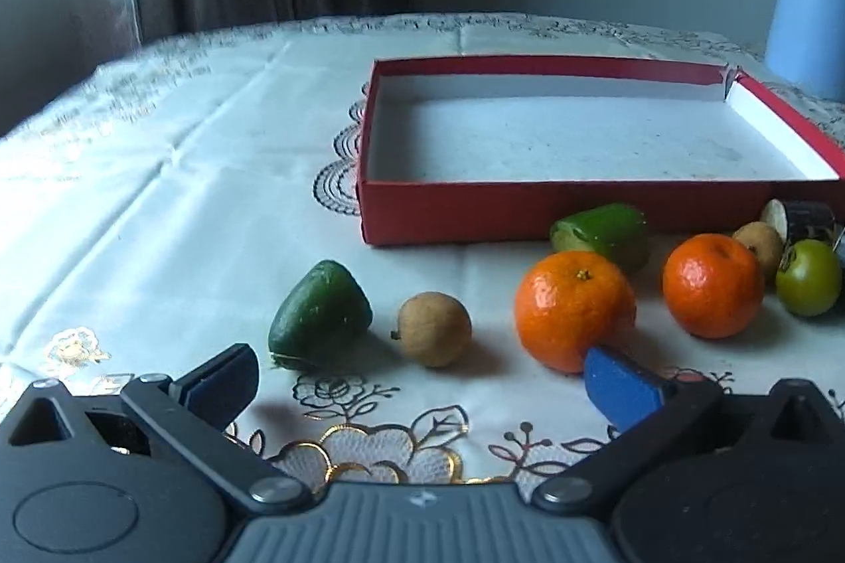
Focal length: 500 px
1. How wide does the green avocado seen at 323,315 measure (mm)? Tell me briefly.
The green avocado seen at 323,315 measures 27 millimetres across.
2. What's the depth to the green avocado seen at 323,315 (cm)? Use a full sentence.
The camera is separated from the green avocado seen at 323,315 by 16.1 centimetres.
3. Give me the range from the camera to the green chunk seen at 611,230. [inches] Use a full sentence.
The camera is separated from the green chunk seen at 611,230 by 7.4 inches.
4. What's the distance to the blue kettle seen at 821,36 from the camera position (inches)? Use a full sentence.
The depth of the blue kettle seen at 821,36 is 16.4 inches.
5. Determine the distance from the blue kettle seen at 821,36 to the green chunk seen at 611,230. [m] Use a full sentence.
The vector from the blue kettle seen at 821,36 to the green chunk seen at 611,230 has a length of 0.520 metres.
